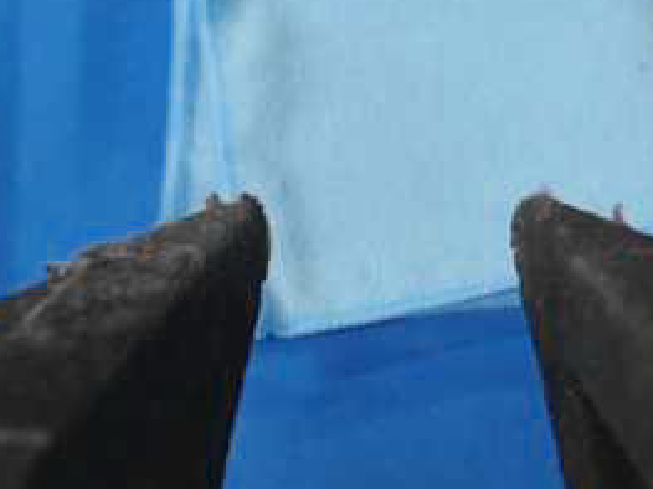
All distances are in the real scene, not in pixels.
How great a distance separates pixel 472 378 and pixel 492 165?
61mm

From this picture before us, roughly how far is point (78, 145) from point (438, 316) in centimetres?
12.6

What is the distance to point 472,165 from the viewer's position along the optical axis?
42.8 cm

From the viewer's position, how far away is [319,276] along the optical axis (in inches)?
16.11

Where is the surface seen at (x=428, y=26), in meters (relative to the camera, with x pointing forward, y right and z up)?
(0.464, 0.029, 0.063)

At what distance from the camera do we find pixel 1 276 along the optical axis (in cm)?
44.4

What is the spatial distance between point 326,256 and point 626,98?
0.10m

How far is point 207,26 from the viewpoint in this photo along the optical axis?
47.2 centimetres

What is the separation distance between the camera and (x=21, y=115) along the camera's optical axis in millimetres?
485

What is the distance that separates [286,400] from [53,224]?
0.307ft

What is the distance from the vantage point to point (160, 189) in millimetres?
456

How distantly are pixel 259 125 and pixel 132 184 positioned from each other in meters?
0.04

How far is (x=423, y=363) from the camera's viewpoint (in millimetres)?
405

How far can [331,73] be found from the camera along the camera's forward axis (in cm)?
45.5

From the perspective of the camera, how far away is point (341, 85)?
1.481 feet

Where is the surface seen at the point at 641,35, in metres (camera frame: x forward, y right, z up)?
(0.453, 0.089, 0.059)

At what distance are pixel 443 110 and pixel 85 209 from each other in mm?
104

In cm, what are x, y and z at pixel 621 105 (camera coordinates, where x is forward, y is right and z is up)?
(43.6, 8.0, 3.8)
